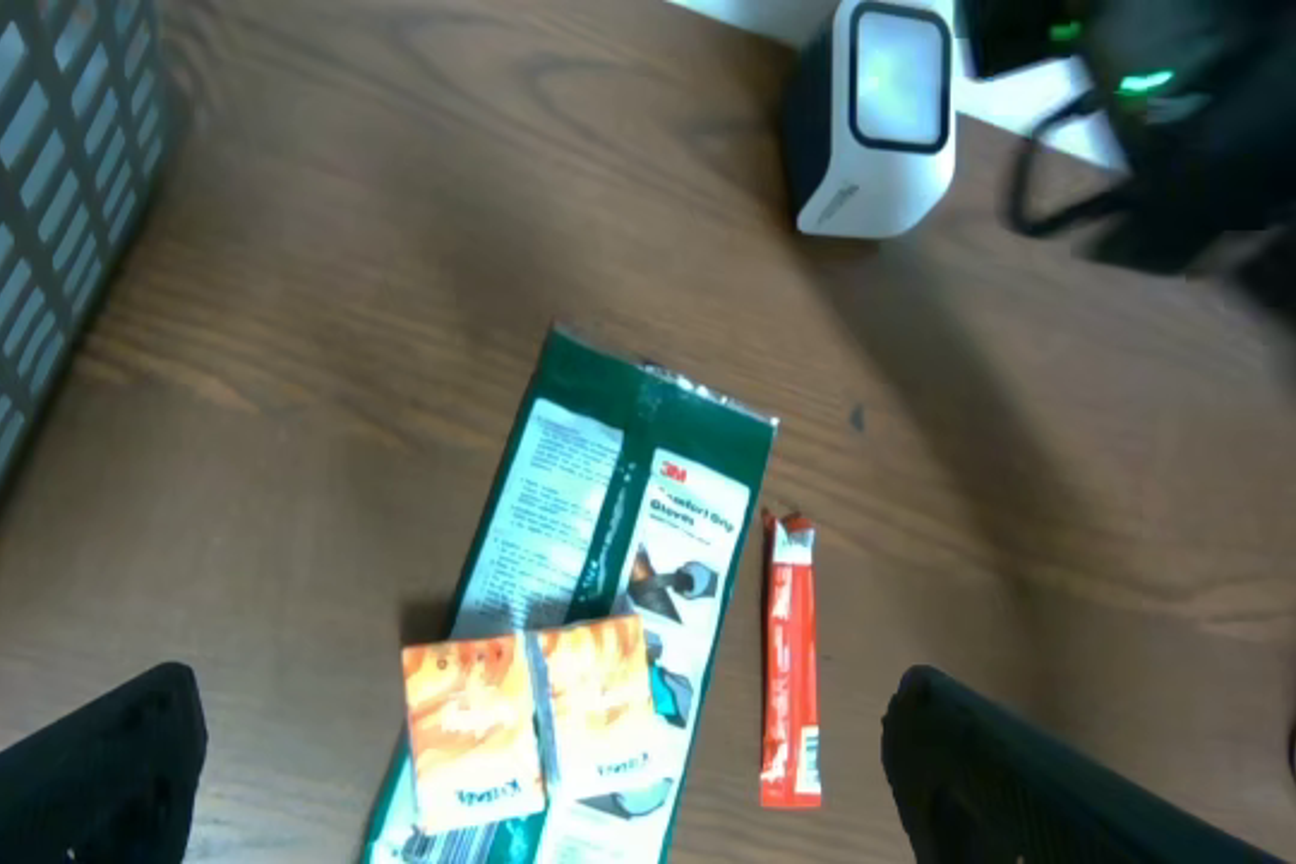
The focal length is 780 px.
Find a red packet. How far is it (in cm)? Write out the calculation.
Pixel: (790, 721)
Endpoints: (790, 517), (790, 807)
Span in the image = 807 − 517 = 290 px
Real span ≈ 14.9 cm
Distance from the camera = focal length × real span ÷ span in the image = 780 × 14.9 ÷ 290 = 40.1 cm
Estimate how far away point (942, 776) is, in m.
0.083
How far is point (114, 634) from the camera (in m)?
0.341
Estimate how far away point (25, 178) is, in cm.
24.6
